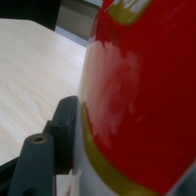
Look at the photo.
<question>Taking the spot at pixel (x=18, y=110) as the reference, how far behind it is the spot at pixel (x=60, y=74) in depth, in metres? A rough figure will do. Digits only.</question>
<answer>0.13</answer>
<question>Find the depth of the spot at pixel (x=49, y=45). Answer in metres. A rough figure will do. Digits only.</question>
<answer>0.51</answer>
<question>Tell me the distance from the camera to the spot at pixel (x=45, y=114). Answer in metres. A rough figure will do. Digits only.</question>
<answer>0.26</answer>
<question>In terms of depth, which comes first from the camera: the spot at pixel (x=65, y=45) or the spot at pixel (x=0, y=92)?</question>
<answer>spot at pixel (x=0, y=92)</answer>
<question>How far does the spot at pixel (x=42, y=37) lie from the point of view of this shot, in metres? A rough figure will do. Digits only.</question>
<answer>0.56</answer>
